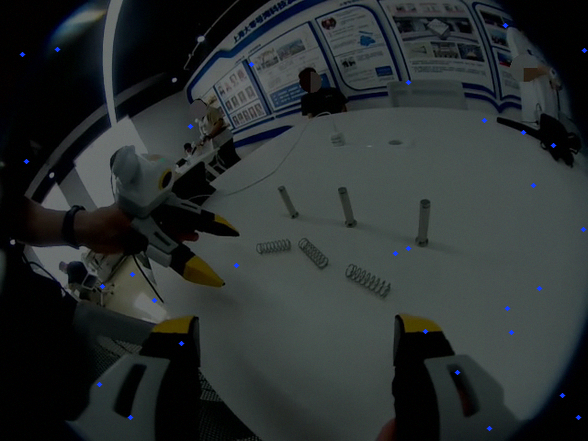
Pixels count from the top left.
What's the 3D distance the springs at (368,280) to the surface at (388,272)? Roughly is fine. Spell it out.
one inch

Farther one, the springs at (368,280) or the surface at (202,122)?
the surface at (202,122)

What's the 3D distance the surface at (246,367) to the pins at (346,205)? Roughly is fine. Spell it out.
nine inches

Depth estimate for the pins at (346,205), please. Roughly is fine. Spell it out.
nine inches

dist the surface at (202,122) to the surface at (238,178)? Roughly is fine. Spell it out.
seventy-six inches

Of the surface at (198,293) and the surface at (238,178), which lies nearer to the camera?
the surface at (198,293)

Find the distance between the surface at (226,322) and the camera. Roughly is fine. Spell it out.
eight inches

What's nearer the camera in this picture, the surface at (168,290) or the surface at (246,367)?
the surface at (246,367)

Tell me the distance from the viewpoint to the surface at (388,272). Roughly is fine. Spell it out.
seven inches

